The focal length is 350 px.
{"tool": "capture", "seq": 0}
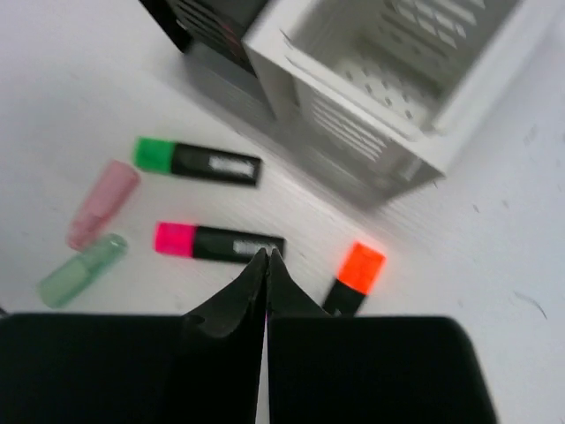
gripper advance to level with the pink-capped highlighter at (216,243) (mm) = 74
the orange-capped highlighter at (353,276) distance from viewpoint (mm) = 261
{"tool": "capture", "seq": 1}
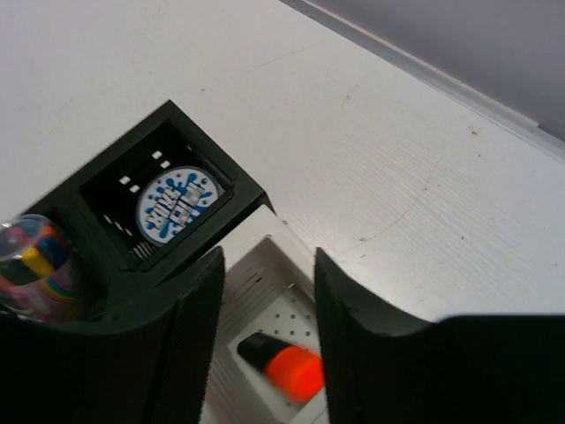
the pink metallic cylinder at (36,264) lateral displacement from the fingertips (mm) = 128 to the left
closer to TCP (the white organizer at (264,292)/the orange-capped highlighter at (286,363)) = orange-capped highlighter
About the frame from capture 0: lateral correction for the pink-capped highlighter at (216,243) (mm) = 46 to the left
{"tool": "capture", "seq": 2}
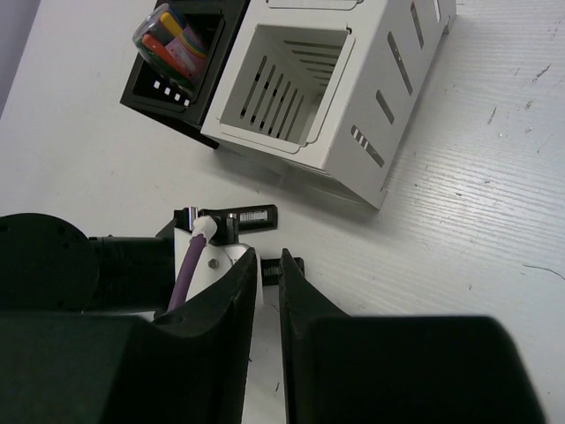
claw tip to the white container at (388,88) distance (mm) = 158
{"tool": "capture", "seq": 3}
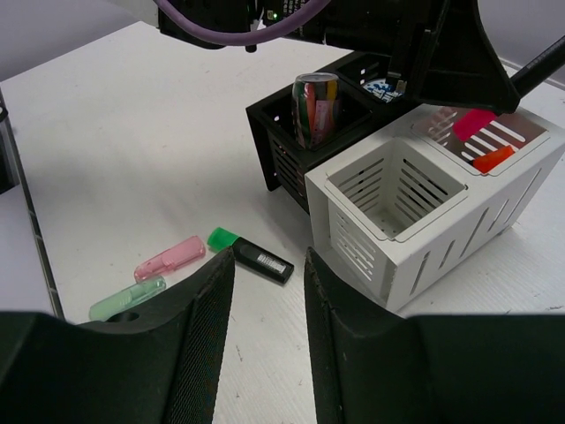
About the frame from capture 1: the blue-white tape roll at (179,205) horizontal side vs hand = left
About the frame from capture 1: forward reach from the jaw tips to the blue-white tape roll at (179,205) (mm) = 79
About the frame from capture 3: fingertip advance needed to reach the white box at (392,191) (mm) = 157
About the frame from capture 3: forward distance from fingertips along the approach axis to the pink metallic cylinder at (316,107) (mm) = 199
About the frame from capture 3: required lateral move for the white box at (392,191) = right
